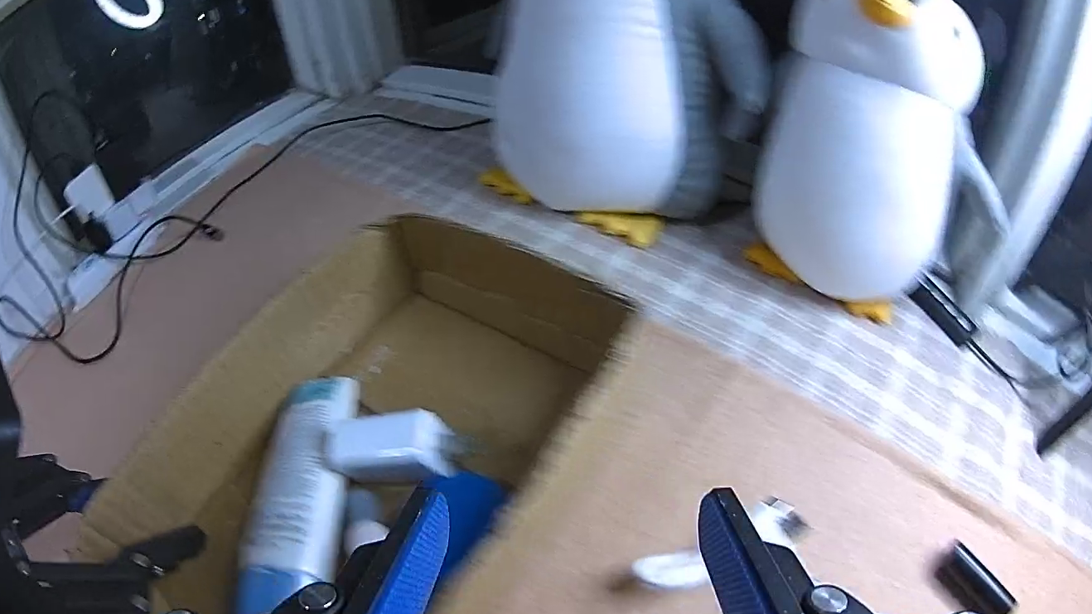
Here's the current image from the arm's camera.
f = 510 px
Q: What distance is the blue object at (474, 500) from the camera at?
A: approximately 8.1 inches
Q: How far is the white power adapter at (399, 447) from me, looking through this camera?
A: approximately 7.8 inches
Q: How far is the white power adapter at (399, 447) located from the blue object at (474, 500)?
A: approximately 1.5 inches
